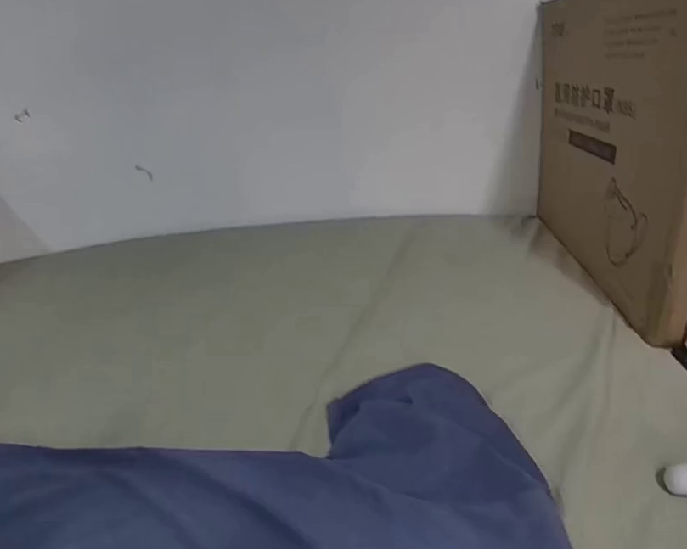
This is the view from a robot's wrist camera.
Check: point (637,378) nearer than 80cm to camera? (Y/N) Y
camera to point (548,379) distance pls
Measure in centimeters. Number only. 48.1
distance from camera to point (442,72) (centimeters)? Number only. 98.6
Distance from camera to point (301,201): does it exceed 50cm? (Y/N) Y
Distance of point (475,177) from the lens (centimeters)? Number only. 106.7
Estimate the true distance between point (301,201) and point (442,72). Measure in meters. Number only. 0.428
